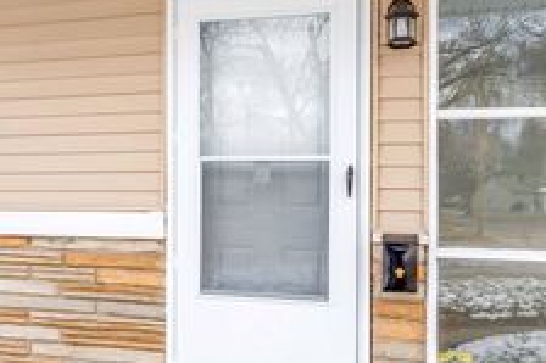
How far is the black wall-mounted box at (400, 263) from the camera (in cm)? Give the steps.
Endpoints: (400, 234), (399, 293)
Real size ≈ 27.0 cm
Apparent size = √((400 - 399)² + (293 - 234)²) = 59 px
Focal length ≈ 570 px
Depth = focal length · real size / apparent size = 570 · 27.0 / 59 = 260.8 cm
